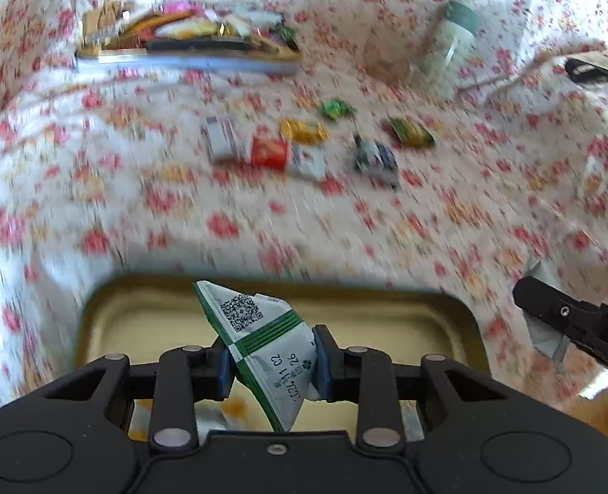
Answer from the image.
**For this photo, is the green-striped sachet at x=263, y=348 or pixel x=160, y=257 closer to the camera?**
The green-striped sachet at x=263, y=348, I think.

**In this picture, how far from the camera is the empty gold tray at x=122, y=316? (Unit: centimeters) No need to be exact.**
Around 23cm.

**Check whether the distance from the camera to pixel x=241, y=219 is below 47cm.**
yes

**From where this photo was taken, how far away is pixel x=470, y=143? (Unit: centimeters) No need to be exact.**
Pixel x=470, y=143 sits about 49cm away.

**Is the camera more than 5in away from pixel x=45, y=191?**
yes

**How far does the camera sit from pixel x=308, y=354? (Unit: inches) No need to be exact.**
Approximately 5in.

